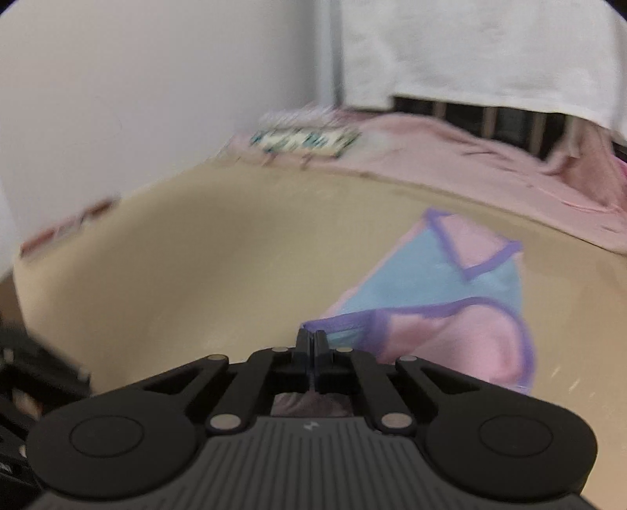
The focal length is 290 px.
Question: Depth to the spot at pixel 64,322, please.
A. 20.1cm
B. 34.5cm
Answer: A

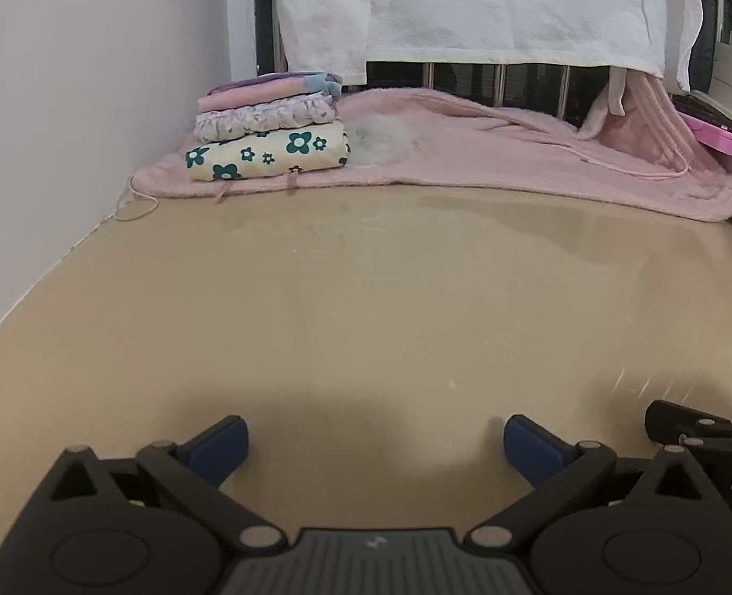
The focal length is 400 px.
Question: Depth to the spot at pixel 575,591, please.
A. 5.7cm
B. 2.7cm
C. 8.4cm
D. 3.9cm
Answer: D

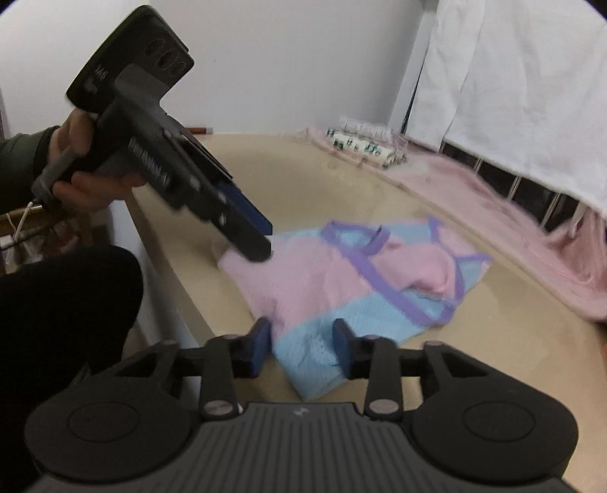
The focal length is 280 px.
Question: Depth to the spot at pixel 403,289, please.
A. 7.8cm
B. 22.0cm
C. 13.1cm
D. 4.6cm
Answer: B

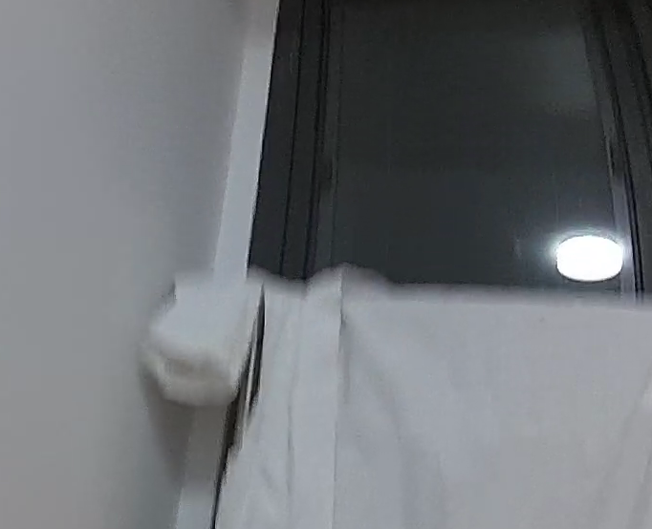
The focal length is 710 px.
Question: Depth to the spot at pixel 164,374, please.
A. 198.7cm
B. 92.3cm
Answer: B

